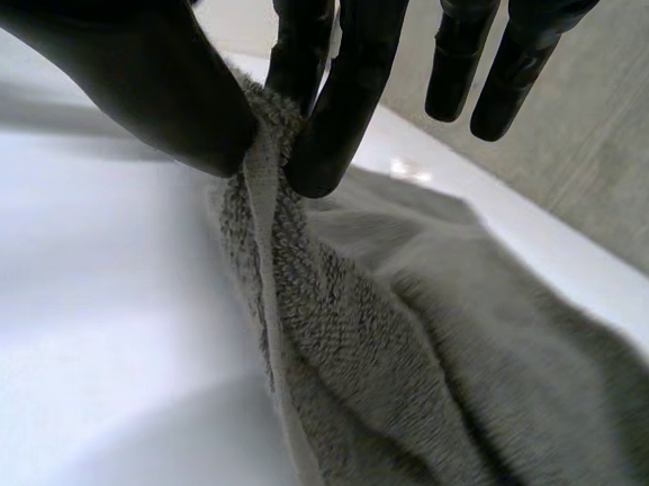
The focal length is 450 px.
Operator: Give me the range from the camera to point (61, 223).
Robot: Roughly 26.3cm.
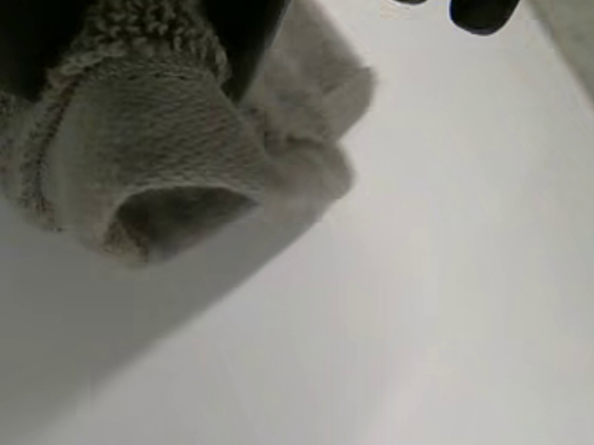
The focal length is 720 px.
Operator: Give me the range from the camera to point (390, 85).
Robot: Roughly 36.9cm.
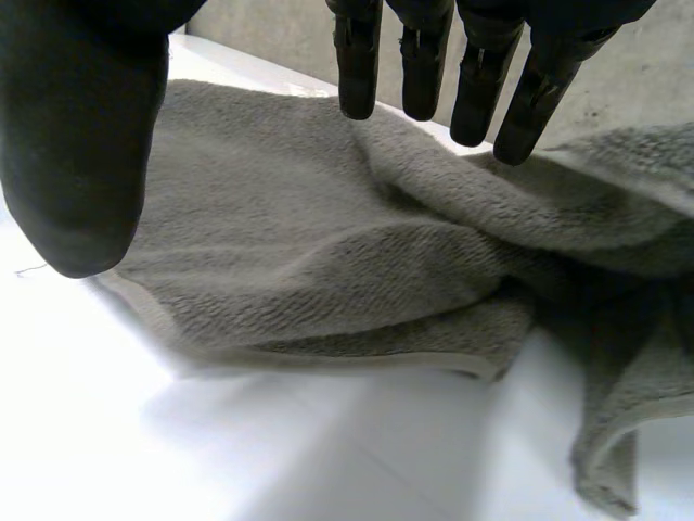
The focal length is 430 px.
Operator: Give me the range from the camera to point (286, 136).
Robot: Roughly 32.3cm.
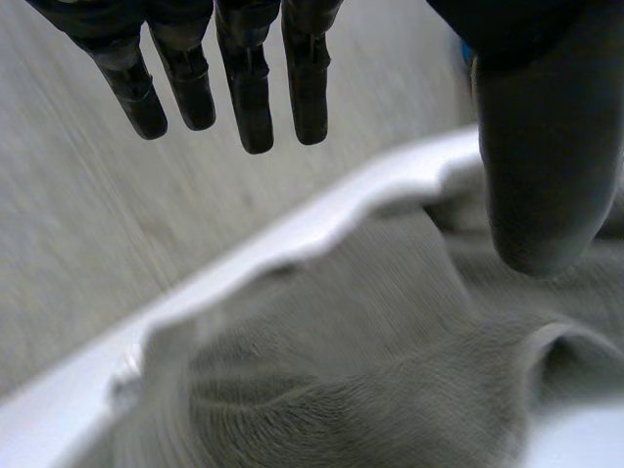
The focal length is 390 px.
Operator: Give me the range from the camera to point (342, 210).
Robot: Roughly 65.7cm.
